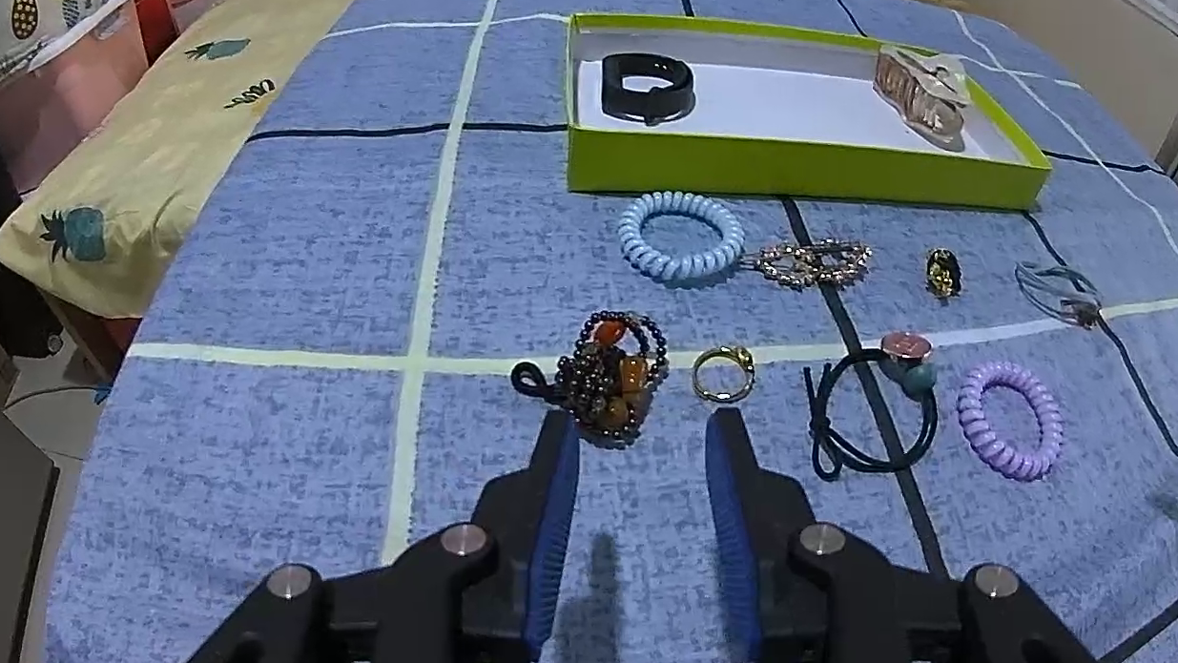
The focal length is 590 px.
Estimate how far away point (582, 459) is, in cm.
17.4
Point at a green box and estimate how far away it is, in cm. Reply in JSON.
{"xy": [734, 146], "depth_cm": 25.2}
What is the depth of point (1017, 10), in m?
1.004
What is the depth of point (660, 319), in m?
0.217
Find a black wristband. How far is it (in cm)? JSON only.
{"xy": [660, 103], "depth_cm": 30.4}
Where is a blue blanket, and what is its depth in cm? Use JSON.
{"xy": [316, 401], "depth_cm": 17.6}
